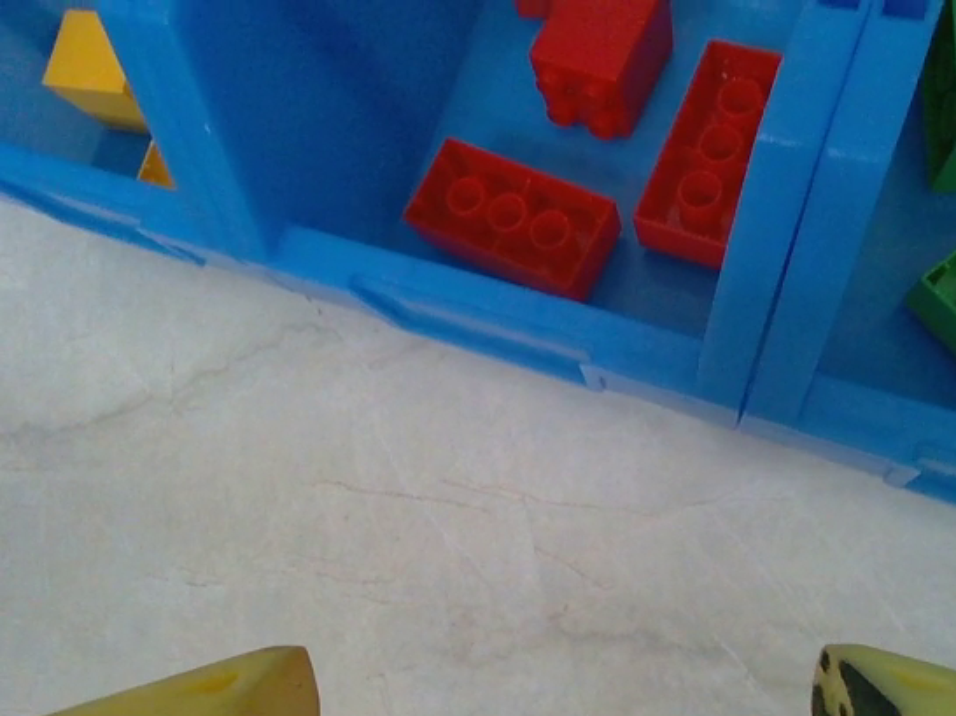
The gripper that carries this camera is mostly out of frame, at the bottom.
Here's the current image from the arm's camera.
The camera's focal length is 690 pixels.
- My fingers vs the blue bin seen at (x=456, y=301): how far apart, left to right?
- 28 millimetres to the left.
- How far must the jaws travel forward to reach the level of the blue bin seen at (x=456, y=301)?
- 112 millimetres.
